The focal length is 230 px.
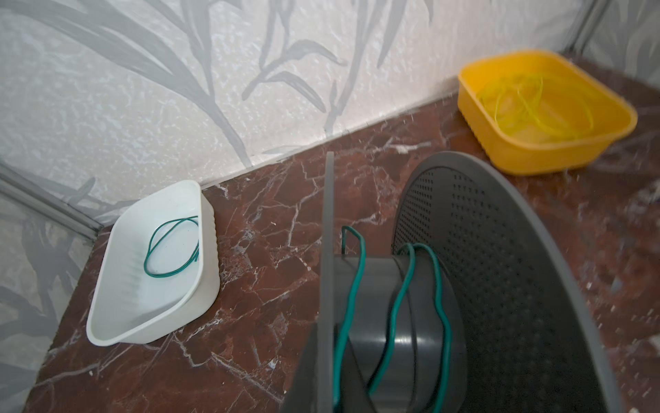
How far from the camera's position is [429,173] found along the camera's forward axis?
0.458ft

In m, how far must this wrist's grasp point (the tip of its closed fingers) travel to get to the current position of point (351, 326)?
0.01

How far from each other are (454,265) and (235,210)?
423mm

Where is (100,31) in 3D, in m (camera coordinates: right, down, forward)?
(-0.334, -0.238, 0.339)

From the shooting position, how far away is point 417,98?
0.55m

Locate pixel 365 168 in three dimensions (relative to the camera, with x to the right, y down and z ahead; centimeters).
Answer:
(7.0, -6.8, 44.6)

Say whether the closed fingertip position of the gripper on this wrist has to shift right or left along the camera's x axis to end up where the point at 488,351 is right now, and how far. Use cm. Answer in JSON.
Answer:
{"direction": "right", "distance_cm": 6.2}

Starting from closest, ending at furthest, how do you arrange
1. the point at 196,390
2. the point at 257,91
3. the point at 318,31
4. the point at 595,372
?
the point at 595,372 → the point at 196,390 → the point at 318,31 → the point at 257,91

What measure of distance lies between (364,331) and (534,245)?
2.79 inches

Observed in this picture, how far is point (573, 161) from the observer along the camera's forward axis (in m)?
0.33

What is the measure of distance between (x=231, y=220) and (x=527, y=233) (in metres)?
0.45

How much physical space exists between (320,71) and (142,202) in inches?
16.25

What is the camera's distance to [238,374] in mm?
293

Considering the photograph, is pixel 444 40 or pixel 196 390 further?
pixel 444 40

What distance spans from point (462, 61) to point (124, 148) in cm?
73.2

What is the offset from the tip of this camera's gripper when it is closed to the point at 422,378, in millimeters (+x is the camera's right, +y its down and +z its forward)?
(43, 21, 10)

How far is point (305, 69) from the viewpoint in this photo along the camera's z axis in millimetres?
447

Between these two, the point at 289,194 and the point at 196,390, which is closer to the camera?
the point at 196,390

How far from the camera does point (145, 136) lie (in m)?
0.45

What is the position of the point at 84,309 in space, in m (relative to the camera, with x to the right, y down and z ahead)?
(-0.426, 0.168, 0.402)

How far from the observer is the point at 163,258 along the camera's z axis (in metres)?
0.42

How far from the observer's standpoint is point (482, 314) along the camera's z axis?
0.09 m

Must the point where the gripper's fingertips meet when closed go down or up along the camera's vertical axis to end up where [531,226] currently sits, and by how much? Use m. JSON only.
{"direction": "up", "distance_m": 0.045}

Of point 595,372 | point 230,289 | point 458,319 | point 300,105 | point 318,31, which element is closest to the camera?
point 595,372

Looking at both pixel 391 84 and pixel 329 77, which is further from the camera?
pixel 391 84

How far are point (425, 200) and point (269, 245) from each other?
303mm

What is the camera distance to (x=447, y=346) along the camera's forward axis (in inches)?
4.07
